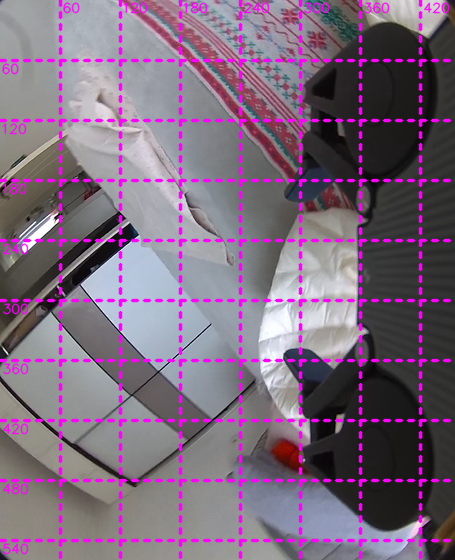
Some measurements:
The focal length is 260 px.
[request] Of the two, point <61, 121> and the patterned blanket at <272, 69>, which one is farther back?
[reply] Point <61, 121>.
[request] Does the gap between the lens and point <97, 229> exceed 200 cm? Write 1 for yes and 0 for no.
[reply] 1
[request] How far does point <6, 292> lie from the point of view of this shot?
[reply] 257.5 cm.
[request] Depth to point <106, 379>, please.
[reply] 167.4 cm.
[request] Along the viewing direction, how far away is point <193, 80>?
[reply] 22.8 cm.
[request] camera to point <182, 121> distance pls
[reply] 30.0 cm.
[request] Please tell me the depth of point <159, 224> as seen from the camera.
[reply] 67.6 cm.
